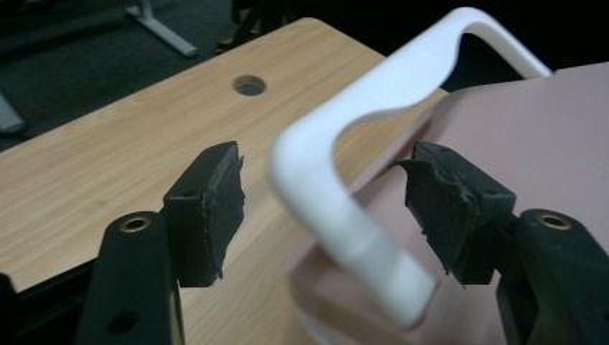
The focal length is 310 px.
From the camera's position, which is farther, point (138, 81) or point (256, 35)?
point (256, 35)

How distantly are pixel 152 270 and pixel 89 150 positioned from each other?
1.184 feet

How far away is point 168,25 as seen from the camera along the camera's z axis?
167.5 cm

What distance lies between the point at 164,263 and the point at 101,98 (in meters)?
1.481

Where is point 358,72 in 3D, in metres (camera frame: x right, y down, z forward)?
(0.094, -0.169, 0.528)

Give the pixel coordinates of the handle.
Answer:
(318, 177)

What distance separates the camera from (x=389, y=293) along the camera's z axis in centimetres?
8.3

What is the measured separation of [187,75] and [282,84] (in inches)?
5.51

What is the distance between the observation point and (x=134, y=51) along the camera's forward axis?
1479 millimetres

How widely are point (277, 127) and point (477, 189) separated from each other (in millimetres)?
365

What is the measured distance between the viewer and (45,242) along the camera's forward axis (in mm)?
282

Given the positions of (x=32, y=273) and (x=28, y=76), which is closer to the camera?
(x=32, y=273)

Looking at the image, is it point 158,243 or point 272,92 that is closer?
point 158,243

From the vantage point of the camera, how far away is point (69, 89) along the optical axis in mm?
1269

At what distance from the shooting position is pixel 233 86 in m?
0.457

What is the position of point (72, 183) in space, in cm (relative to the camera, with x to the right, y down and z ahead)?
(-24.0, 1.2, 32.2)

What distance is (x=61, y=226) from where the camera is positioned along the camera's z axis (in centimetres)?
29.3

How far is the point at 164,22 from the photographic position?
1.687m
